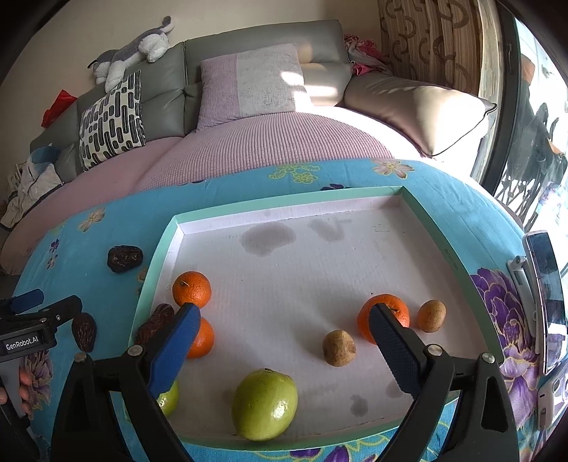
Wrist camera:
[request] which of the mint-rimmed tray at column 284, row 204 and the point at column 350, row 274 does the camera see from farther away
Options: the mint-rimmed tray at column 284, row 204 | the point at column 350, row 274
[reply] the mint-rimmed tray at column 284, row 204
[request] which of the point at column 375, row 410 and the point at column 285, row 74 does the camera see from farther away
Options: the point at column 285, row 74 | the point at column 375, row 410
[reply] the point at column 285, row 74
[request] which of the point at column 119, row 192 and the point at column 463, row 260 does the camera see from farther away
Options: the point at column 119, row 192 | the point at column 463, row 260
[reply] the point at column 119, row 192
[request] which of the point at column 424, row 180 and the point at column 426, row 266 does the camera see from farther away
Options: the point at column 426, row 266 | the point at column 424, row 180
[reply] the point at column 424, row 180
